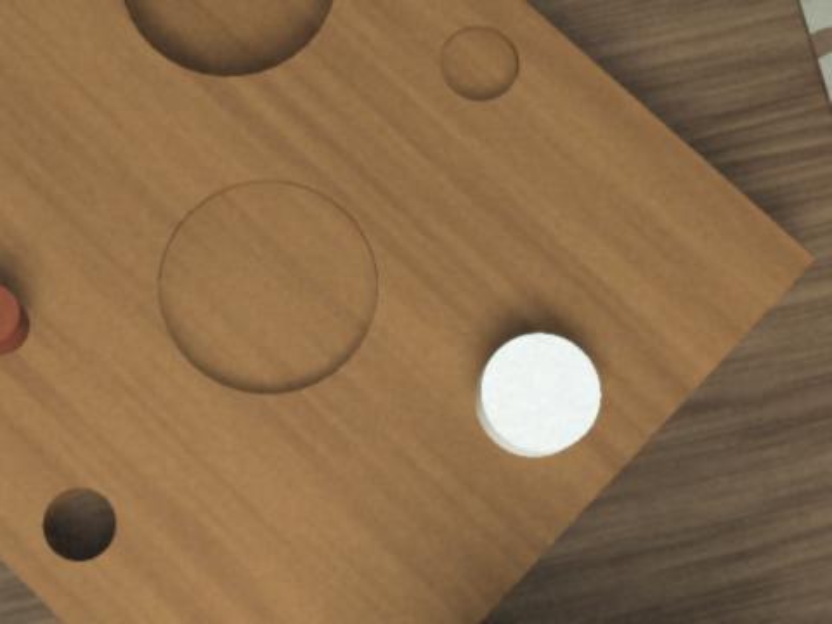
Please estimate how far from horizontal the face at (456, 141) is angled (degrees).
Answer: 0
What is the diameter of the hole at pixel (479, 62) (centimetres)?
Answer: 1.9
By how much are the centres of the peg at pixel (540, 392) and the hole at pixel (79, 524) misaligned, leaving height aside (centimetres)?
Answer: 10.8
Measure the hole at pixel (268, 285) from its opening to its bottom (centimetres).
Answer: 0.3
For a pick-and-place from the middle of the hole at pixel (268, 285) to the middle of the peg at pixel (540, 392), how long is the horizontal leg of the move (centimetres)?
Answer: 6.7
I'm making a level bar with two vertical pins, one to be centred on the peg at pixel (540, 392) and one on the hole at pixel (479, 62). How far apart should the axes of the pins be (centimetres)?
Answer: 8.2
